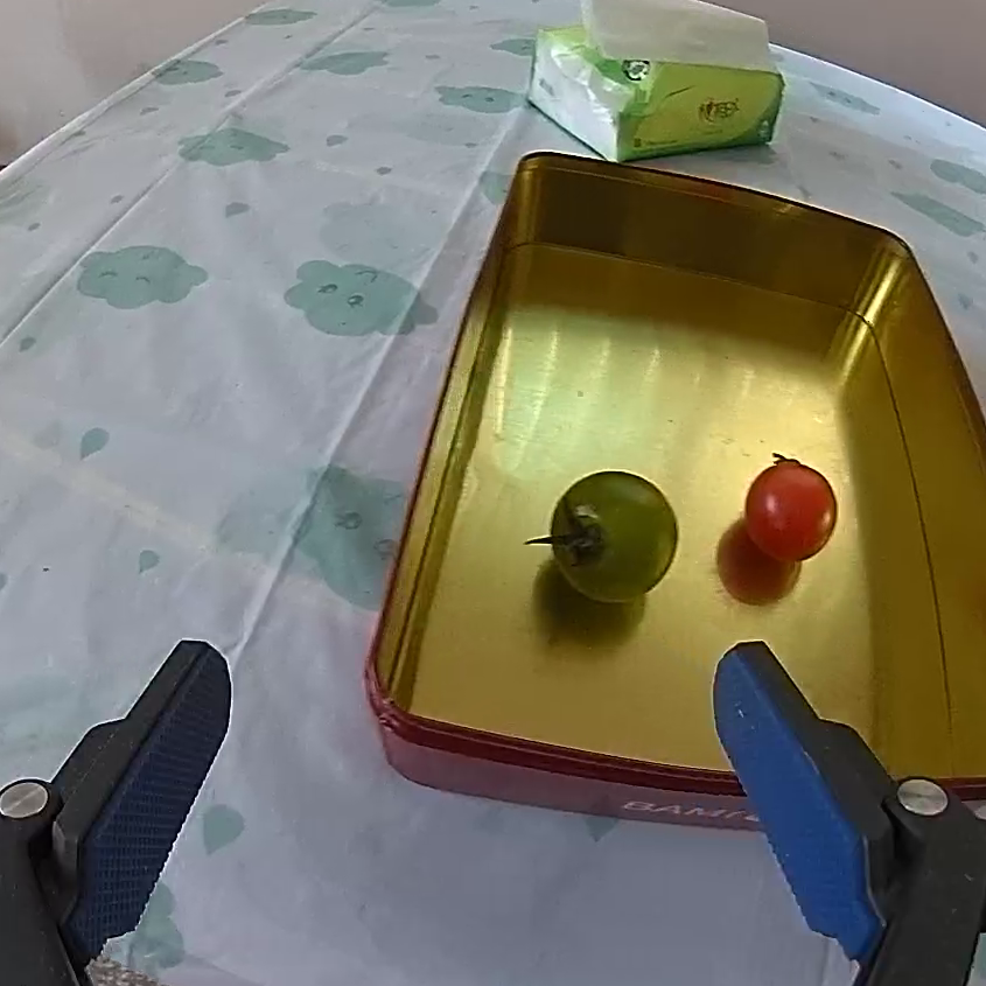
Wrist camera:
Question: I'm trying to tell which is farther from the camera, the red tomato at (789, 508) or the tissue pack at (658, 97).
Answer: the tissue pack

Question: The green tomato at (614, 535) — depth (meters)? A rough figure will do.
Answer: 0.19 meters

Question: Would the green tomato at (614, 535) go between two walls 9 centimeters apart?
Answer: yes

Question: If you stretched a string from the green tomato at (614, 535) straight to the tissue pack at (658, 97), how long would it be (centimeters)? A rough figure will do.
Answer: 28 centimeters

